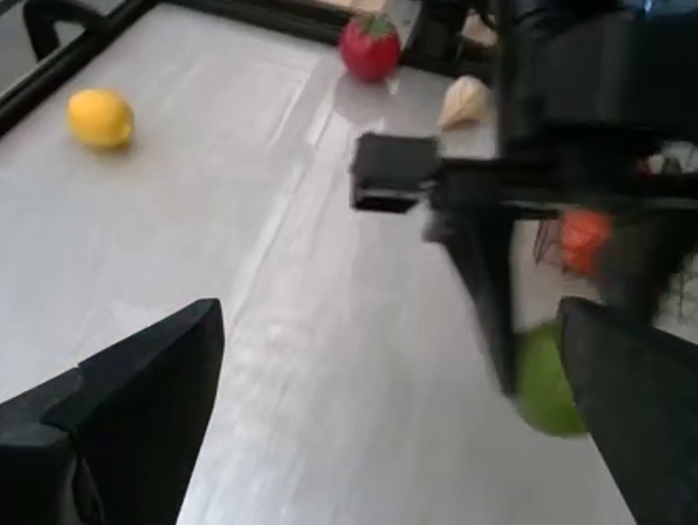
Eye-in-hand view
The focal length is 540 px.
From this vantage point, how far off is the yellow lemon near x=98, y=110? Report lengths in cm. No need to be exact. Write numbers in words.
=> Forty-eight centimetres
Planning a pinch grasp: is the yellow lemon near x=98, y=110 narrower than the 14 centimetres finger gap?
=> Yes
